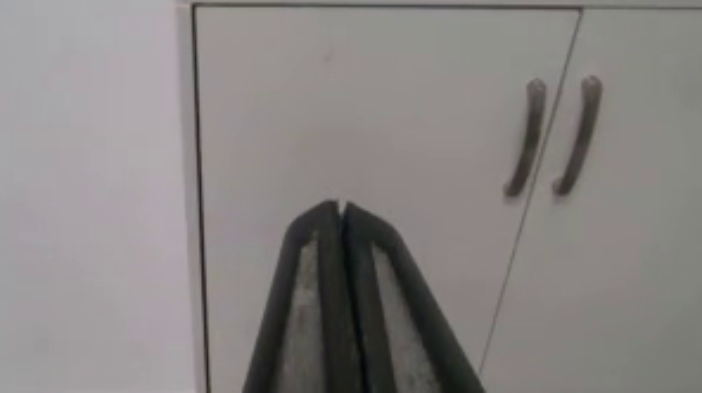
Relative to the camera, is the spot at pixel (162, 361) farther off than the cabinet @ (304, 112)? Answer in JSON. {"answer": true}
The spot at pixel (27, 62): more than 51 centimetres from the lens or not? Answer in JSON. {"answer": true}
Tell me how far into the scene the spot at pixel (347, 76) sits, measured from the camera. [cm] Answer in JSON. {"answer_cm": 46.9}
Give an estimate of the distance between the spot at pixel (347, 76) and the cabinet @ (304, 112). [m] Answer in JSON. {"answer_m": 0.033}
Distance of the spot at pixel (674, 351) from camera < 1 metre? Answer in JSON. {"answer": true}
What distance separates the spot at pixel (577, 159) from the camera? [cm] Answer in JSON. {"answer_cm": 52.5}
